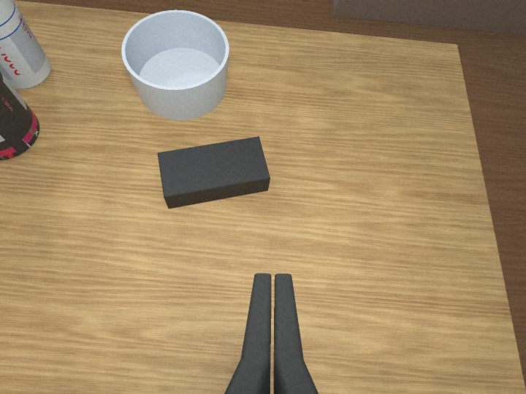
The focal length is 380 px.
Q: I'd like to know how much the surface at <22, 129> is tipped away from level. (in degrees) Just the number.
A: 90
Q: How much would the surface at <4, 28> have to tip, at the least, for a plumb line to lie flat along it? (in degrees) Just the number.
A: 0
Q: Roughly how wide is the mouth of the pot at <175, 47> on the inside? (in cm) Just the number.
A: 9.9
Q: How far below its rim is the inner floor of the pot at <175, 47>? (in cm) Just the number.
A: 4.6
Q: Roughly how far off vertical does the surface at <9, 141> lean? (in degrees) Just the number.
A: 0
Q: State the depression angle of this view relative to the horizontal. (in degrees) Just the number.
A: 66
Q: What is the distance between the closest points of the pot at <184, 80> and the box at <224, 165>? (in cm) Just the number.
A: 5.0
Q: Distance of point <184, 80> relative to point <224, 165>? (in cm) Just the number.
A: 12.9
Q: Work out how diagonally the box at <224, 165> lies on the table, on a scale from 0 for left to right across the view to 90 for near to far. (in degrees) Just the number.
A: 13
